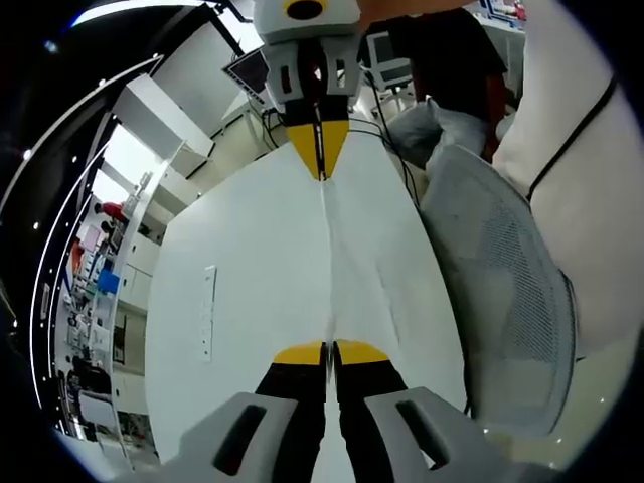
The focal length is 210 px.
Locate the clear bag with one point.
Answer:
(327, 261)

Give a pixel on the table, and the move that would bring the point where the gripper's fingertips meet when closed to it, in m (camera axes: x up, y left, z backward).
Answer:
[230, 292], offset (-0.085, 0.257, -0.395)

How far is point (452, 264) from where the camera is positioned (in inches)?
12.76

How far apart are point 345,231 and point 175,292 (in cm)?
69.6

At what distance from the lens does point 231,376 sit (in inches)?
15.70

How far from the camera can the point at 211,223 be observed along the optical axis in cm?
72.5

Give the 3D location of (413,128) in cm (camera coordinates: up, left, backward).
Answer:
(43.6, -32.8, -69.1)

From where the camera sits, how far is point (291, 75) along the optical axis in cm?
13.0

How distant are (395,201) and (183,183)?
3.36m

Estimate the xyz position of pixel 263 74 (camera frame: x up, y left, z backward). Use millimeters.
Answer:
(648, 251, -614)

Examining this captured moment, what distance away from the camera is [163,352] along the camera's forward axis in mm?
549

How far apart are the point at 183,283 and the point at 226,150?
3.34m

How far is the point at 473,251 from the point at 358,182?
31.4 centimetres

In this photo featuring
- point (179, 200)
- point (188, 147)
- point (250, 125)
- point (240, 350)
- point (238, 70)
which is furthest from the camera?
point (188, 147)

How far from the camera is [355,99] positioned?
0.14 m

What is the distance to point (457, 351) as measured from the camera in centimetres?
25.7

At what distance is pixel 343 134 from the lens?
14.9cm

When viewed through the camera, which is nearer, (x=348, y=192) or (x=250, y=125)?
(x=348, y=192)

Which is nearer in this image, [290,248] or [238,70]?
[290,248]
